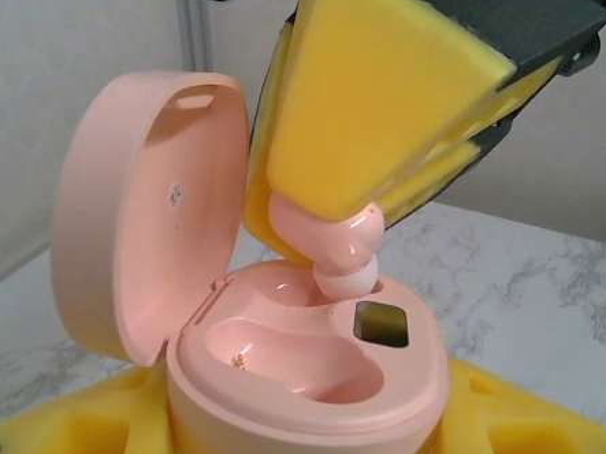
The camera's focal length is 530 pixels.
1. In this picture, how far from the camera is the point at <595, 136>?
The depth is 0.657 meters.
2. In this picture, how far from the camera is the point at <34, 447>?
The depth is 0.060 meters.
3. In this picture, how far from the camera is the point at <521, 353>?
The depth is 0.505 meters.
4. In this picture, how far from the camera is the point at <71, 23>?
The depth is 0.619 meters.
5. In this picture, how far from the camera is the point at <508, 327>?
The depth is 0.532 meters.
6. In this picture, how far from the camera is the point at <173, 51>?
The depth is 0.802 meters.
